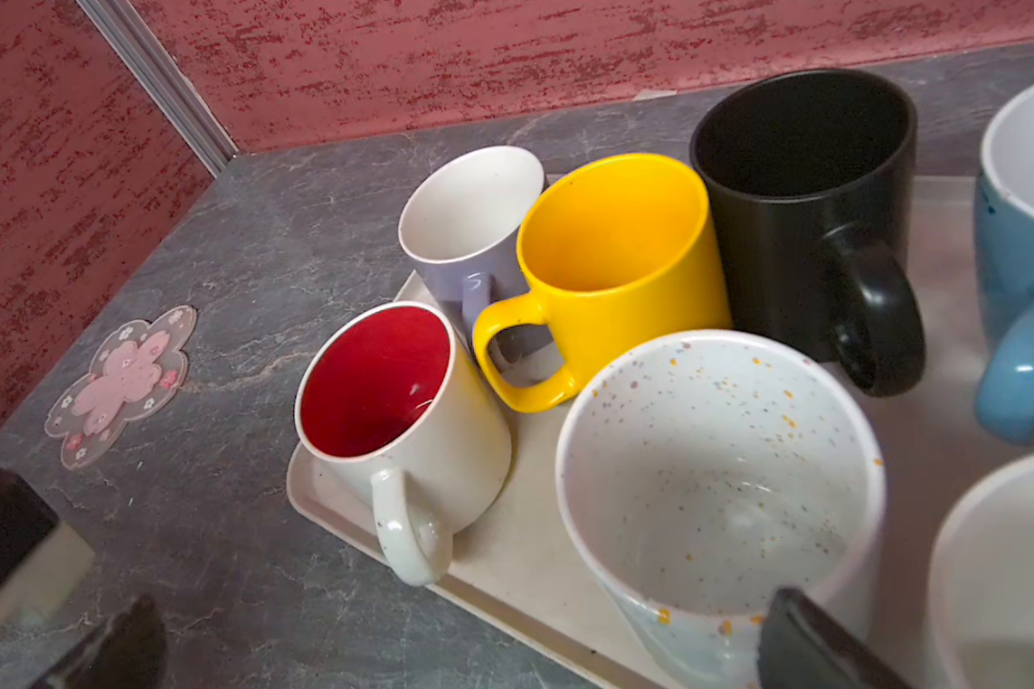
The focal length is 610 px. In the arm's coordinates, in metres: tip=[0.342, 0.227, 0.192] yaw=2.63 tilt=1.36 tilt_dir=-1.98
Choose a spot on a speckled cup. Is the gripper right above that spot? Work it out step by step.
Speckled cup: at (714, 473)
Going straight down, the gripper lands: below the picture
Gap right in the picture ~ 0.049 m
Gap up in the picture ~ 0.107 m
Picture right, in the arm's axes = (cos(yaw), sin(yaw)) = (cos(2.63), sin(2.63)) = (-0.872, 0.490)
Picture up, in the arm's axes = (-sin(yaw), cos(yaw)) = (-0.490, -0.872)
Move = gap right * picture right + gap up * picture up = 0.049 * (-0.872, 0.490) + 0.107 * (-0.490, -0.872) = (-0.095, -0.069) m
New position = tip + move = (0.342, 0.227) + (-0.095, -0.069) = (0.247, 0.158) m
Length of the move = sqrt((-0.095)**2 + (-0.069)**2) = 0.117 m
Lined up (within 0.02 m)? 0.117 >= 0.02, so no
